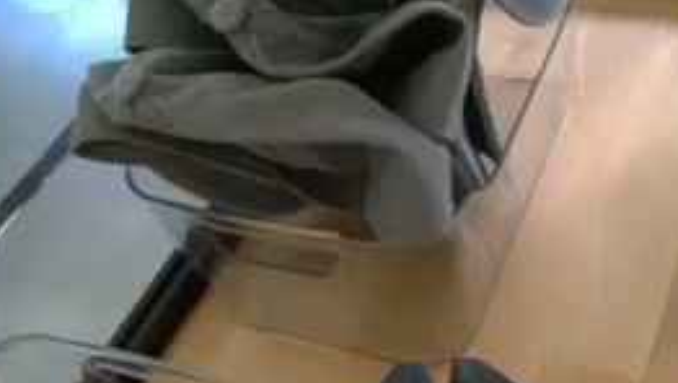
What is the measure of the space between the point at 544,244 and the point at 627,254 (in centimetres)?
4.3

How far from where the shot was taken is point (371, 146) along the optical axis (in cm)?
31.6

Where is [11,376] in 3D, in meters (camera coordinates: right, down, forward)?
(-0.156, 0.088, 0.394)

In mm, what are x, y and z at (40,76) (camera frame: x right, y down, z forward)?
(-872, -333, 2488)

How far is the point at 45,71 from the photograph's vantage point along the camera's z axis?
2.50m

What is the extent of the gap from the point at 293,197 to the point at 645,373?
0.18m

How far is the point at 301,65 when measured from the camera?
33.7 centimetres

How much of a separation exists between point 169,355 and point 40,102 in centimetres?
211.5

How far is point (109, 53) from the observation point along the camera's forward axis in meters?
2.51

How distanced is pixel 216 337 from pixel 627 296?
216 mm

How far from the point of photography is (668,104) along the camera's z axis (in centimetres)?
50.3

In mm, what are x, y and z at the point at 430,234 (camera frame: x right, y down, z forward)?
(34, 16, 313)

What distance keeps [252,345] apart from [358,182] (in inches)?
5.22

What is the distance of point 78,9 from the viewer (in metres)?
2.74

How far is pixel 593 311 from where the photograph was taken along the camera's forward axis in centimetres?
41.1

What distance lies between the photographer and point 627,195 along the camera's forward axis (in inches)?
18.13

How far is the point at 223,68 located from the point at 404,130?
103 millimetres

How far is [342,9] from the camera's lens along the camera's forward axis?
1.204ft
